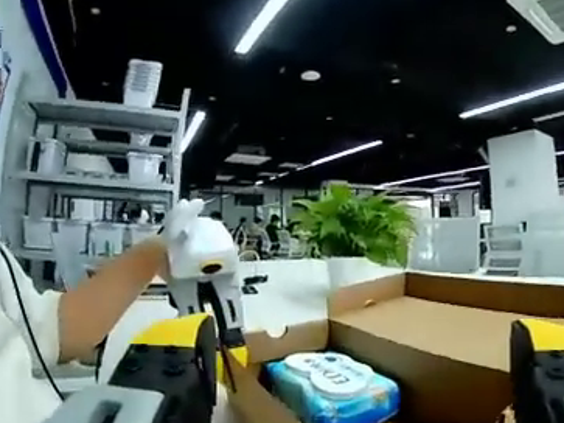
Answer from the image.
What is the true 3D distance from the point at (530,381) to the point at (438,181)?
Answer:
5.4 meters
The point at (438,181) and the point at (109,232): which is further from the camera?
Answer:
The point at (438,181)
Which is the far one, the point at (530,381) or the point at (420,50)?
Answer:
The point at (420,50)
What's the distance to the point at (496,209) from the camera position?
Answer:
4.5 meters
